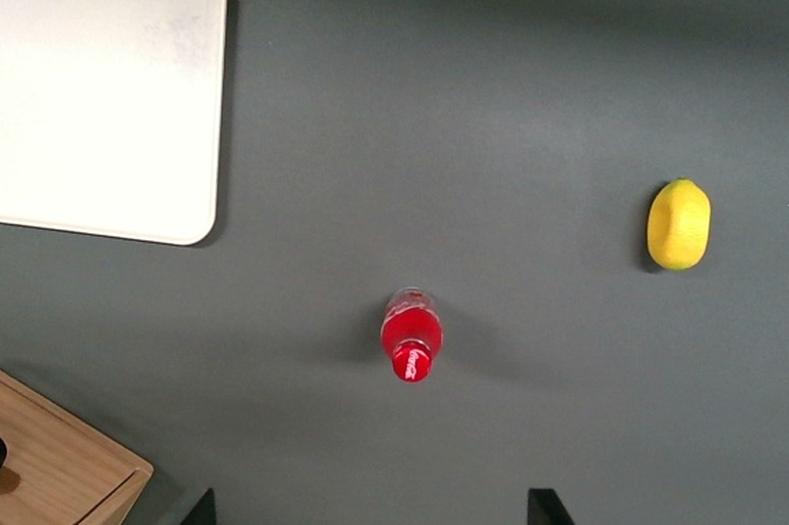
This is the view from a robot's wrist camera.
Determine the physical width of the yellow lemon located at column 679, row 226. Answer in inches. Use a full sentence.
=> The yellow lemon located at column 679, row 226 is approximately 2.3 in in width.
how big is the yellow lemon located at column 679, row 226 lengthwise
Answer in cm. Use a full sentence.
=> Along its longest axis, the yellow lemon located at column 679, row 226 measures 8.5 cm.
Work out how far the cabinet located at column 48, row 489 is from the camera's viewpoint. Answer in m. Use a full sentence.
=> The camera is separated from the cabinet located at column 48, row 489 by 0.485 m.
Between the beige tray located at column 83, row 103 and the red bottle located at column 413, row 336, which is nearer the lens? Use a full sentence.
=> Looking at the red bottle located at column 413, row 336 and the beige tray located at column 83, row 103, what sits nearer the lens is the red bottle.
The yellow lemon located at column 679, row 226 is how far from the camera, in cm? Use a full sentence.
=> Relative to the camera, the yellow lemon located at column 679, row 226 sits at a depth of 48.6 cm.
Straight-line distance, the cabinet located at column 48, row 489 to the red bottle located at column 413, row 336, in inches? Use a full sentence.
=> The distance separating the cabinet located at column 48, row 489 and the red bottle located at column 413, row 336 is roughly 14.7 in.
